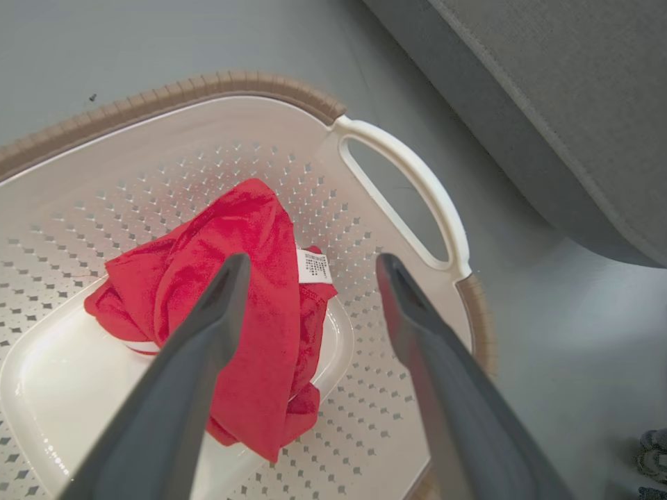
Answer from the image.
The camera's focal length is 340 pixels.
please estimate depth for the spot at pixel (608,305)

0.410 metres

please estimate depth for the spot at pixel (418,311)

0.076 metres

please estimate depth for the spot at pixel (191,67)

0.331 metres

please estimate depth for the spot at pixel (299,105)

0.187 metres

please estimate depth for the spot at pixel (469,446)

0.052 metres

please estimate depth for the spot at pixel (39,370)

0.230 metres

